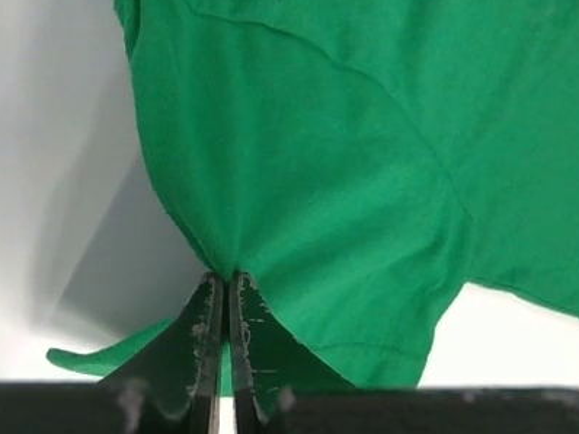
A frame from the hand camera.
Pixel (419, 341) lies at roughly 26.3 centimeters from the camera.
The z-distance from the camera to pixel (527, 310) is 30.5 centimeters.
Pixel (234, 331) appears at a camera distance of 10.7 centimeters.
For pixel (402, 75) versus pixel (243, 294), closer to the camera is pixel (243, 294).
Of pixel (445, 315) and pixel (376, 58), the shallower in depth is pixel (376, 58).
